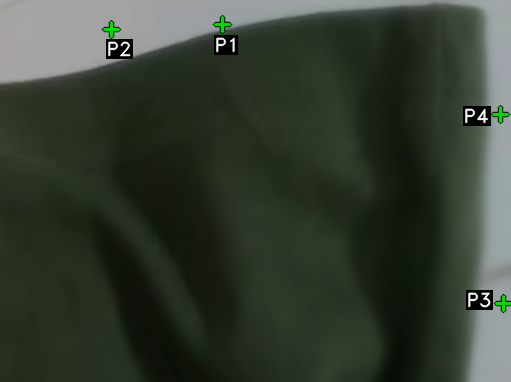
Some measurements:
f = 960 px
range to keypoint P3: 28.1 inches.
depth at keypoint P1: 31.5 inches.
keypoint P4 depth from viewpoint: 29.9 inches.
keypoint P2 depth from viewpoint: 31.9 inches.
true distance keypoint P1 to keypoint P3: 12.5 inches.
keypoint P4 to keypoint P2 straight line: 12.8 inches.
